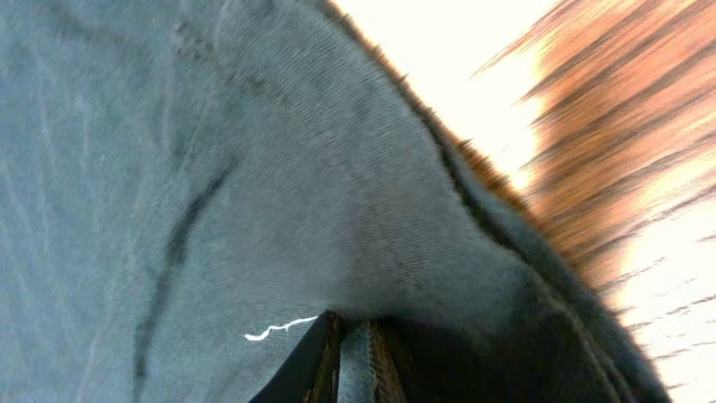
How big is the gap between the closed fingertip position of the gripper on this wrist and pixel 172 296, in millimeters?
62

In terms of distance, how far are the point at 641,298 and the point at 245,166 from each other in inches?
3.48

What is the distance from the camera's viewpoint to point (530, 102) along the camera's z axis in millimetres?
66

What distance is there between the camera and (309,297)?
9.3cm

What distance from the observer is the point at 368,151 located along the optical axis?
77 millimetres

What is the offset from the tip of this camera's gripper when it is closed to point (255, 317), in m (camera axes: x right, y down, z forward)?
(-0.028, -0.002, 0.008)

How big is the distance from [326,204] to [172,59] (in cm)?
5.5

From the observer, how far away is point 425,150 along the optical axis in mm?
74

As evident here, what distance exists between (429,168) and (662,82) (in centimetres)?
4.0

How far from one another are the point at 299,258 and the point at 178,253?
0.044 metres

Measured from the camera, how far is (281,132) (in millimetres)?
83

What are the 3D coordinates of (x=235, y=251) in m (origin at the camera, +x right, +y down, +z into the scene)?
(-0.032, 0.014, 0.097)

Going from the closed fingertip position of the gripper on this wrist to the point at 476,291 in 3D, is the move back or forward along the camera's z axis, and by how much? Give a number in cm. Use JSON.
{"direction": "back", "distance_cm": 1.8}

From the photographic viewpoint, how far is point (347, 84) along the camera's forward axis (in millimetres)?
75

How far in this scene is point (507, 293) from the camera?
75mm

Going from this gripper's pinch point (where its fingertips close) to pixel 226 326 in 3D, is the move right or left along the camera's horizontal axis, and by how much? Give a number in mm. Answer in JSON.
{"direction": "left", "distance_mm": 38}

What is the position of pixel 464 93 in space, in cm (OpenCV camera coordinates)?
(2.1, -2.1, 7.0)

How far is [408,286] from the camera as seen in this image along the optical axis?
8.1 cm

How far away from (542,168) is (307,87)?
50mm

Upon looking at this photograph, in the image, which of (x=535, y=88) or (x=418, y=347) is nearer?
(x=535, y=88)

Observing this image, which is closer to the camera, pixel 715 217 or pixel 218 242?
pixel 715 217

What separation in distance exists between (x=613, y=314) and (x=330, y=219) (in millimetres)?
61

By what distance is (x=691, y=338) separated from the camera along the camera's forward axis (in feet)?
0.221

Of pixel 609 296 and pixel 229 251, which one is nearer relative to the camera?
pixel 609 296

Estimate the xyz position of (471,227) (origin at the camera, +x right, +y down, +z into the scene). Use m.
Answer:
(0.024, 0.006, 0.075)
